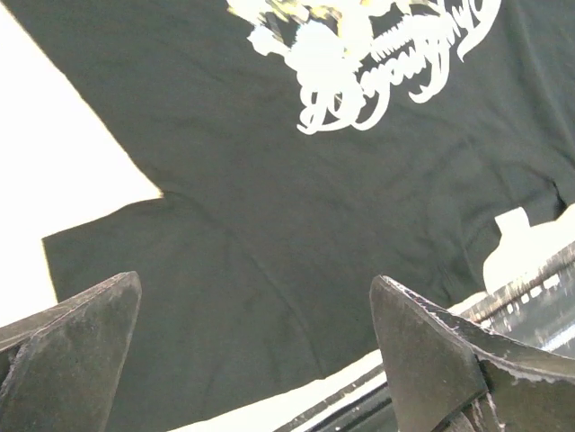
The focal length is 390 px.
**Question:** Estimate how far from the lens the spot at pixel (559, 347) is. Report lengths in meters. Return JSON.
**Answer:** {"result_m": 0.427}

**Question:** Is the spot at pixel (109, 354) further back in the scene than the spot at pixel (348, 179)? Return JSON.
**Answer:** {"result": false}

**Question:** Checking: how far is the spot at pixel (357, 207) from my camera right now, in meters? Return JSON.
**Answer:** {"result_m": 0.357}

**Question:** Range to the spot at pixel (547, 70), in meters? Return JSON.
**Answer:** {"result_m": 0.393}

